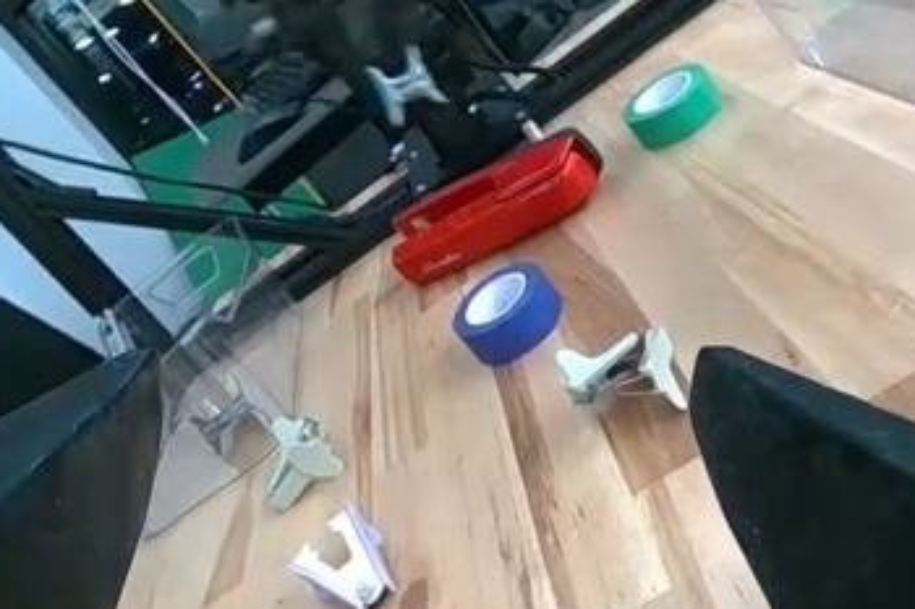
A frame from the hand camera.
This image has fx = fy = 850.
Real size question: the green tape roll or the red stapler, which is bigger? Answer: the red stapler
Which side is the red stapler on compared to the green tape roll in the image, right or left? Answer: left
